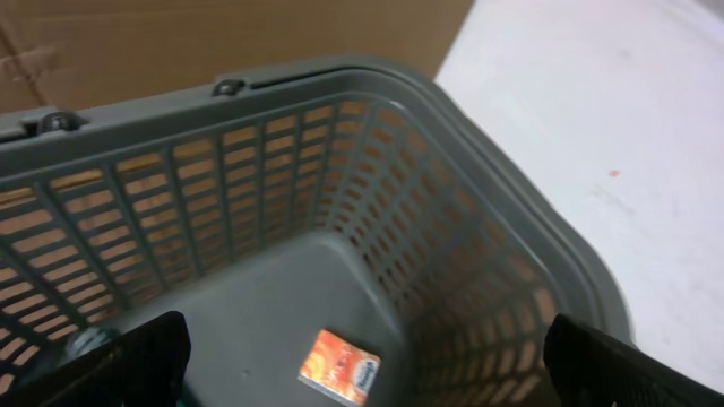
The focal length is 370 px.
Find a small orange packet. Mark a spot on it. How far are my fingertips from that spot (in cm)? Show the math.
Where the fingertips would meet: at (360, 334), depth ~ 9.5 cm
Small orange packet: at (341, 367), depth ~ 38.8 cm
Forward = object depth - fingertip depth = 38.8 - 9.5 = 29.3 cm
Right of the fingertips ~ -2.4 cm
Down from the fingertips ~ 14.0 cm
Distance = sqrt(forward**2 + right**2 + down**2) = sqrt(29.3**2 + (-2.4)**2 + 14.0**2) = 32.6 cm
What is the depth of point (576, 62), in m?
0.52
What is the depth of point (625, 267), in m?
0.55
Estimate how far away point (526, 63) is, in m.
0.58
